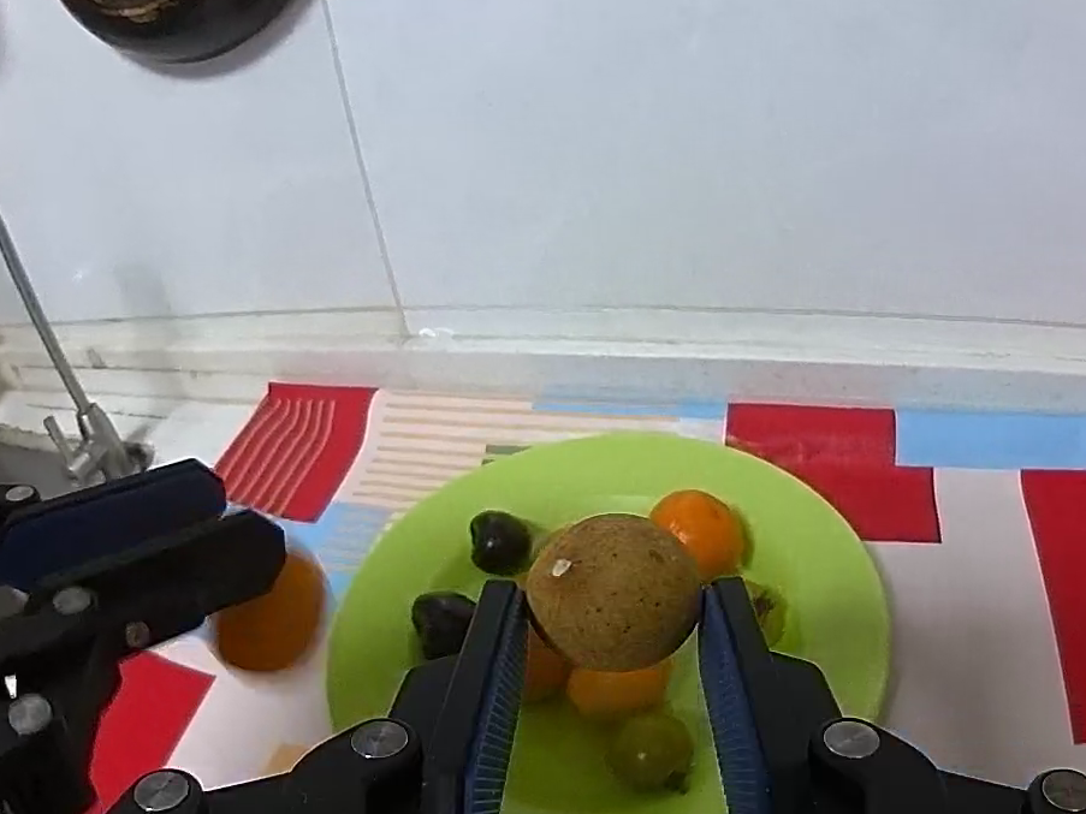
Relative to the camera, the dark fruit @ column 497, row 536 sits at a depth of 30.6 cm.
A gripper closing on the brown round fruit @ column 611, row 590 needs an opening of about 2.5 cm.
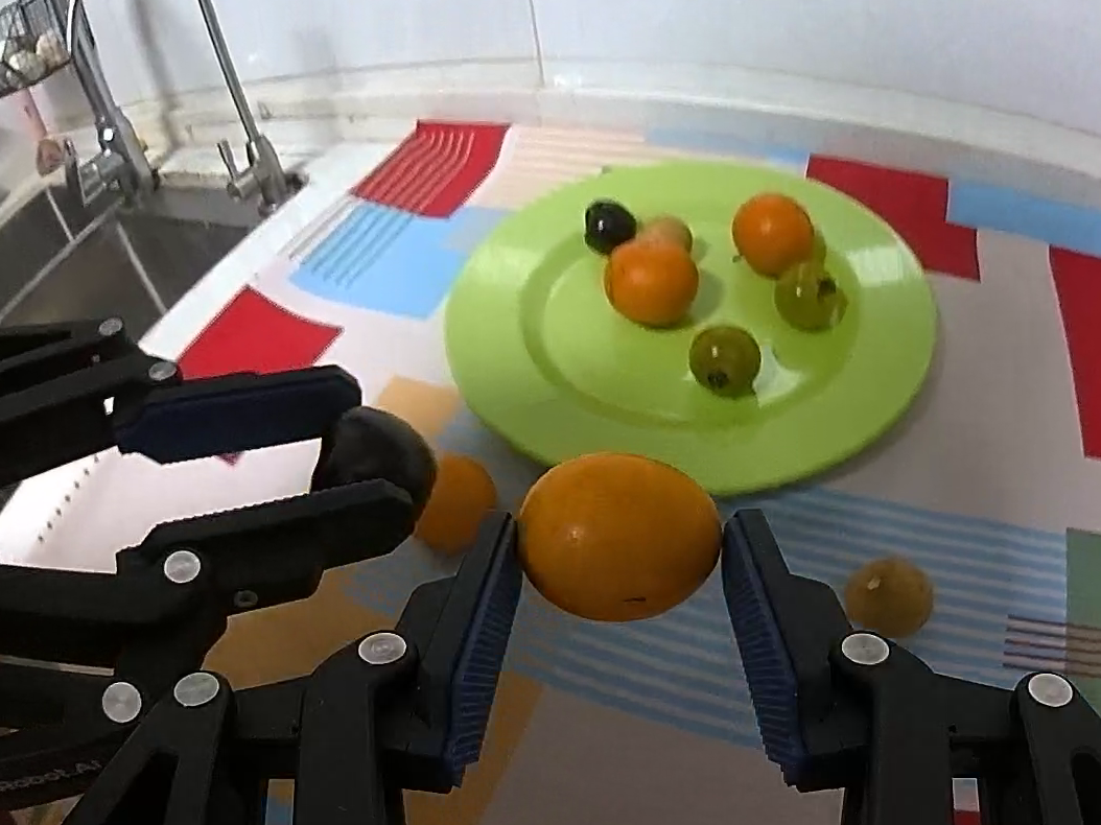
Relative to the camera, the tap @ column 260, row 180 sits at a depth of 44.3 cm.
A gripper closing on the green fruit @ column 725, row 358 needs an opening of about 2.7 cm.
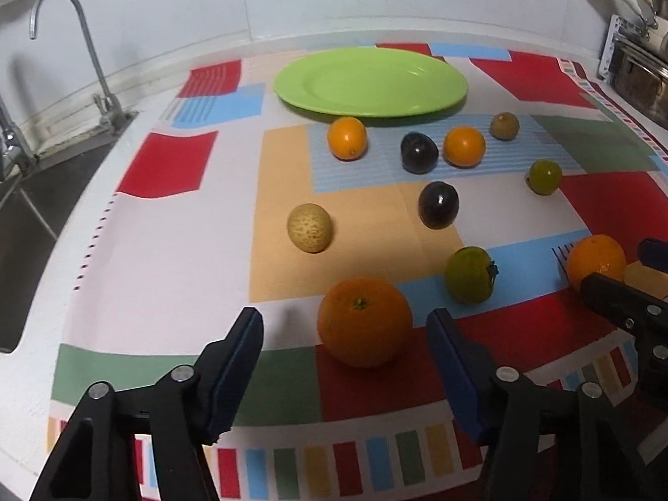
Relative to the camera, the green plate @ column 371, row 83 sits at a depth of 33.1 cm.
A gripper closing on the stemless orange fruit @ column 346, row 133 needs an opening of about 3.0 cm.
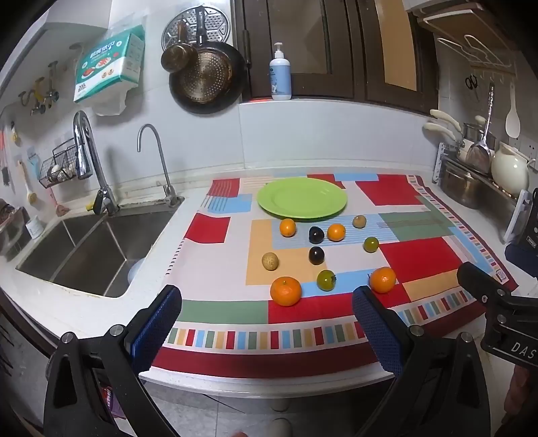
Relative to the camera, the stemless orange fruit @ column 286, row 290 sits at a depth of 25.0 cm.
